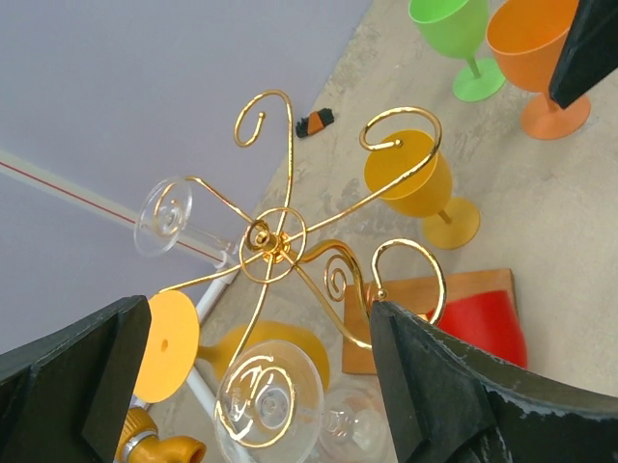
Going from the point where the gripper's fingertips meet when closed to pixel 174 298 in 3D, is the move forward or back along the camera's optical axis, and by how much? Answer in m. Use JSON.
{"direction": "forward", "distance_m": 0.139}

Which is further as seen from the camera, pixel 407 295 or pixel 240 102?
pixel 240 102

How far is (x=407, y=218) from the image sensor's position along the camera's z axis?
0.61 m

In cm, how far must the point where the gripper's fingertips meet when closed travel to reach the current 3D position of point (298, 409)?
9.4

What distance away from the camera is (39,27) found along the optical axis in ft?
1.56

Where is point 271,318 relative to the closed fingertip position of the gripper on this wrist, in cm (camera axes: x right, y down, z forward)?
(-4.3, 11.7, 52.4)

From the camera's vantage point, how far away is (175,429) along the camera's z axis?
2.276 feet

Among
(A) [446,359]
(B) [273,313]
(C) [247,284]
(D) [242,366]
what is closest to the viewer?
(A) [446,359]

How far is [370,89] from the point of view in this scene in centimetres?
74.4

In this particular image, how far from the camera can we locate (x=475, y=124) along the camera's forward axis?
601 mm

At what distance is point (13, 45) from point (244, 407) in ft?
1.67

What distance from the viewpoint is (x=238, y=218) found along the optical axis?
78.0cm

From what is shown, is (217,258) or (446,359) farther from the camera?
(217,258)

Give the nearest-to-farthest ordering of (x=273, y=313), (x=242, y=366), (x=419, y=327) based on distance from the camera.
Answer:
1. (x=419, y=327)
2. (x=242, y=366)
3. (x=273, y=313)

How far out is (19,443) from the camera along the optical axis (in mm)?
70

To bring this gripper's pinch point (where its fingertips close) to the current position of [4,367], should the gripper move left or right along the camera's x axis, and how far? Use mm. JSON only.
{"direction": "left", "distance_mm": 42}

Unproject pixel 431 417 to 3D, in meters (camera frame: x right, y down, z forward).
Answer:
(0.027, 0.041, 0.094)

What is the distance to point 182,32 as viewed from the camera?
23.53 inches

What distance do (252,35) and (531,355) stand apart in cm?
60.5

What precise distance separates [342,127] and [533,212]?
13.91 inches

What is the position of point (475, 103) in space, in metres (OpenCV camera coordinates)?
(0.239, -0.184, 0.615)

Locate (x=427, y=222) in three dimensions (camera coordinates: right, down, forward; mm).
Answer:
(161, -12, 581)

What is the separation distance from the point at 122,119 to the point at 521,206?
548mm

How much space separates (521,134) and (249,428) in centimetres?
51.6

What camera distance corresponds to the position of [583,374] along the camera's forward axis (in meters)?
0.43

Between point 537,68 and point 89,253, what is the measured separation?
620 mm
